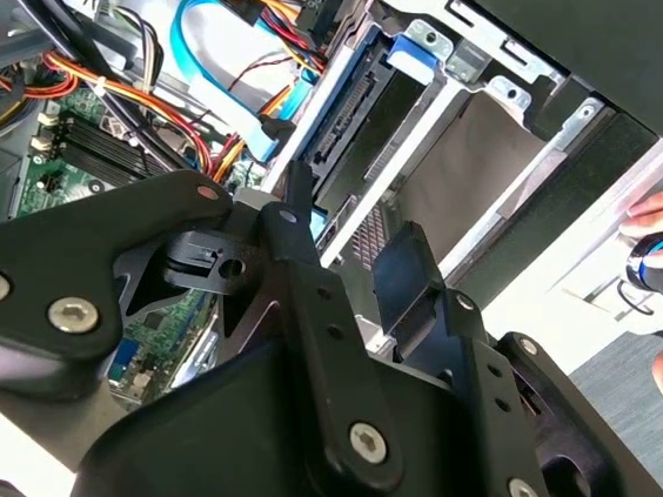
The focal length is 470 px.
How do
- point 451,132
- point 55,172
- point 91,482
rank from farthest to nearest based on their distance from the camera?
point 55,172
point 451,132
point 91,482

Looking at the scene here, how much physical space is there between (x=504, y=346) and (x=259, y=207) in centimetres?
7.3

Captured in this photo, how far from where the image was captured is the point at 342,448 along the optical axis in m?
0.061

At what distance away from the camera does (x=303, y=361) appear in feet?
0.244

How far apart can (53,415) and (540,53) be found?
0.160 meters

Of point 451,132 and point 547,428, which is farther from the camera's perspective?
point 451,132

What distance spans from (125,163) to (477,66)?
0.854 ft

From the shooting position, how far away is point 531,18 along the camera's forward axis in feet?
0.457

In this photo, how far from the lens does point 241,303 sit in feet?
0.366

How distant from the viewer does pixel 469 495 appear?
0.231ft

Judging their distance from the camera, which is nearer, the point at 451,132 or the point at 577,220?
the point at 577,220

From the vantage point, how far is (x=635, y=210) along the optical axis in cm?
36.2

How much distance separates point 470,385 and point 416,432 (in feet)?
0.055

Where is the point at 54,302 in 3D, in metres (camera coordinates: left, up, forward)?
(0.039, -0.008, 0.064)

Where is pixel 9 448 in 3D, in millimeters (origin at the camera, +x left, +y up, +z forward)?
(42, -26, 59)

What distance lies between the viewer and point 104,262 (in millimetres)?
75

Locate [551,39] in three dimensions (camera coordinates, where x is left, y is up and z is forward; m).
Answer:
(-0.067, 0.064, 0.142)

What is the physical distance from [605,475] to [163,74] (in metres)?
0.327

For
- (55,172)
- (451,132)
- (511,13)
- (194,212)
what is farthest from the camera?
(55,172)

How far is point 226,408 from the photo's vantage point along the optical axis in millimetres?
66

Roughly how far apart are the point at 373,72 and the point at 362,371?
4.94 inches

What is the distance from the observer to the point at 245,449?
0.203 ft

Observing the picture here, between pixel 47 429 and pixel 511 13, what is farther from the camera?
pixel 511 13
